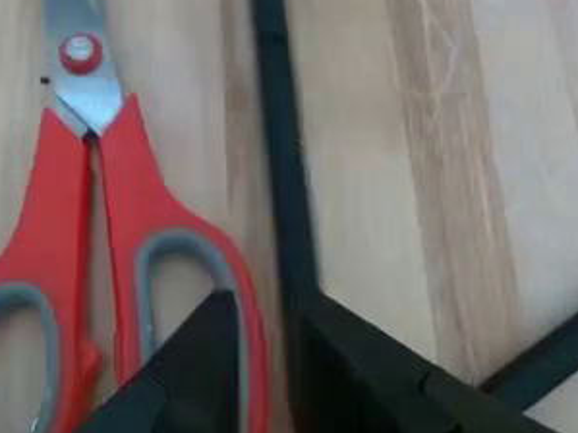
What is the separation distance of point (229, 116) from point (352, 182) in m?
0.035

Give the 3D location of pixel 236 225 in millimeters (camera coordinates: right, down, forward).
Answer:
(-13, 2, 148)

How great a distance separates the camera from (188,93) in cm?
15.8

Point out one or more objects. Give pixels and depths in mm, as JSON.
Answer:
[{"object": "red-handled scissors", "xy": [76, 263], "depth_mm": 132}]

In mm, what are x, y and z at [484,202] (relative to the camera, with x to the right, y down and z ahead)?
(47, -4, 161)

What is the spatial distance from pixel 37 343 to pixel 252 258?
0.170 feet

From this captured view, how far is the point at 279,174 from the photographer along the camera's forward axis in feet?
0.490

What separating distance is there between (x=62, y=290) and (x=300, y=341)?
59 mm

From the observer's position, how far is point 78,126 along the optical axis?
143mm

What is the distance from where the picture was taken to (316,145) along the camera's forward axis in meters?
0.159

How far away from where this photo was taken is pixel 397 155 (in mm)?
162

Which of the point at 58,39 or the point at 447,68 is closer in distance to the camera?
the point at 58,39

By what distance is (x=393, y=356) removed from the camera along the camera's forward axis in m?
0.080

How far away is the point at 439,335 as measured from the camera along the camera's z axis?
148 mm

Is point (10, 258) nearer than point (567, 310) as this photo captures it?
Yes

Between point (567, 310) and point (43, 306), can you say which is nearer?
point (43, 306)

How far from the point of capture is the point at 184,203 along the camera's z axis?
14.8 cm

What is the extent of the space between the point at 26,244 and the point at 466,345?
0.101 m
